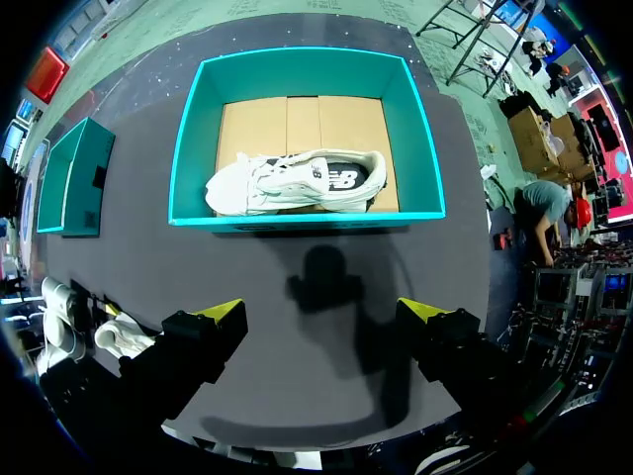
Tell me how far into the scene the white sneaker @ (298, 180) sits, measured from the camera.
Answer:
It's about 0.259 m away.
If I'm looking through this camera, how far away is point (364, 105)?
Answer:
Somewhere near 0.397 m.
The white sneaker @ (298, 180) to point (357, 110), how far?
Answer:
Roughly 0.258 m in a straight line.
